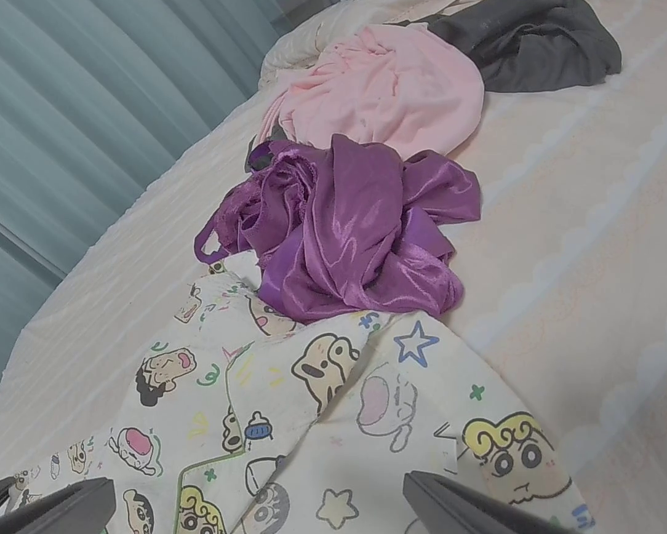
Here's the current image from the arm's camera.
The z-distance from the camera to the point at [423, 197] is 233 mm.
By my estimate, the point at [209, 374] is 221 mm from the camera.
From the camera's viewpoint, the farther of the point at [237, 67] and the point at [57, 376] is the point at [237, 67].
